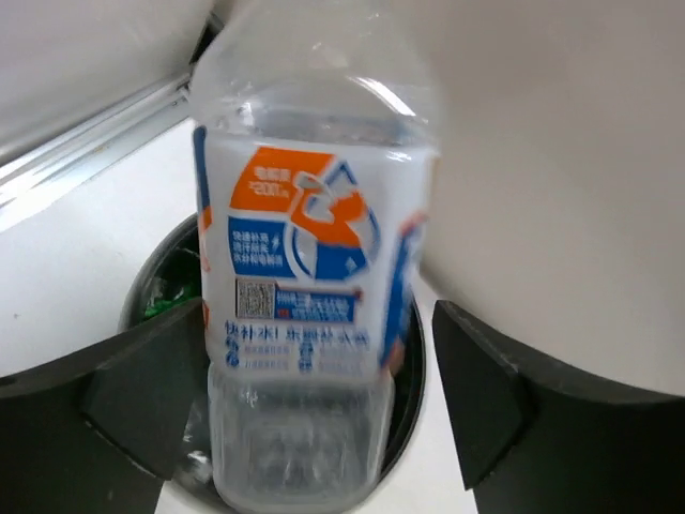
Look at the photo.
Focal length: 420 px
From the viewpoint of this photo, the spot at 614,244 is 20.3 inches away.
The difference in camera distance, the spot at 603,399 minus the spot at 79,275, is -16.5 inches.
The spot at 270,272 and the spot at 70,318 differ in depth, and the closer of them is the spot at 270,272.
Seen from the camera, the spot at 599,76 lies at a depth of 16.0 inches.
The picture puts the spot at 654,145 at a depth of 16.5 inches.
